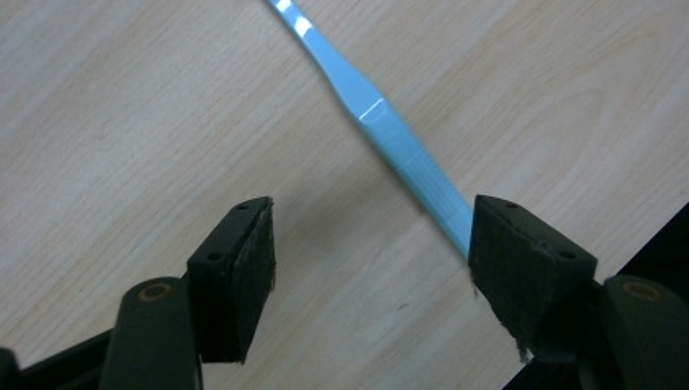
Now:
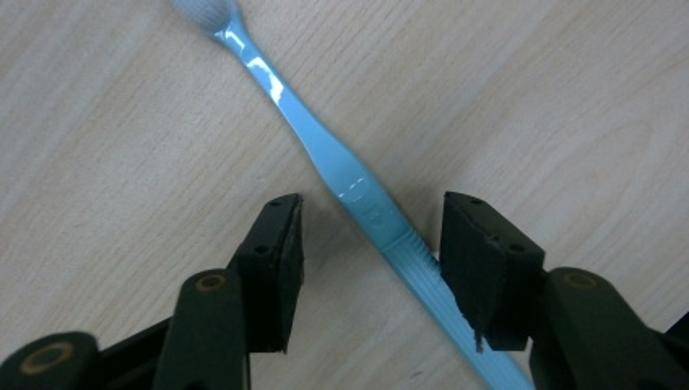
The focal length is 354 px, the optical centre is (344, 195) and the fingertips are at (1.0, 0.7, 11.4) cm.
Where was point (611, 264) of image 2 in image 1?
[571, 212]
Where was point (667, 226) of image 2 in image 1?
[615, 182]
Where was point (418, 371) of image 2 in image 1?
[406, 302]
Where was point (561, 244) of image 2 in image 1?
[531, 191]
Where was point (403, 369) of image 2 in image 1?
[392, 301]
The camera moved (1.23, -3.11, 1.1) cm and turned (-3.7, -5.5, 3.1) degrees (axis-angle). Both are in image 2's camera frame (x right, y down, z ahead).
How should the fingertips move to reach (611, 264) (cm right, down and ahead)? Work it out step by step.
Match in image 1: (571, 212)
Lens distortion: small
Corrected for the turn = (571, 212) rotated by (3.7, 5.5, -3.1) degrees = (622, 175)
Disparity in y = 175 - 264 = -89 px
Pixels from centre = 175 - 195 = -20 px
Depth = (focal length · move down - pixels from centre · move ahead) / disparity = (354 · (-3.11) - (-20) · 1.1) / (-89) = (-1100.94 - (-22)) / (-89) = -1078.94 / (-89) = 12.1 cm
Right of the camera = (x - centre x) · depth / focal length = (611 - 344) · 12.1 / 354 = 9.1 cm
Down from the camera = (y - centre y) · depth / focal length = (264 - 195) · 12.1 / 354 = 2.4 cm
Offset = (right, down, depth) - fingertips = (9.1, 2.4, 12.1) - (1.0, 0.7, 11.4) = (8.1, 1.7, 0.7) cm
If I closed now, would that point be between the fingertips? no
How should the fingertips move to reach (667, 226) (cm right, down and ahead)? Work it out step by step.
Match in image 1: (615, 182)
Lens distortion: small
Corrected for the turn = (615, 182) rotated by (3.7, 5.5, -3.1) degrees = (673, 140)
Disparity in y = 140 - 226 = -86 px
Pixels from centre = 140 - 195 = -55 px
Depth = (focal length · move down - pixels from centre · move ahead) / disparity = (354 · (-3.11) - (-55) · 1.1) / (-86) = (-1100.94 - (-60.5)) / (-86) = -1040.44 / (-86) = 12.1 cm
Right of the camera = (x - centre x) · depth / focal length = (667 - 344) · 12.1 / 354 = 11.0 cm
Down from the camera = (y - centre y) · depth / focal length = (226 - 195) · 12.1 / 354 = 1.1 cm
Offset = (right, down, depth) - fingertips = (11.0, 1.1, 12.1) - (1.0, 0.7, 11.4) = (10.0, 0.4, 0.7) cm
If I closed now, would that point be between the fingertips? no
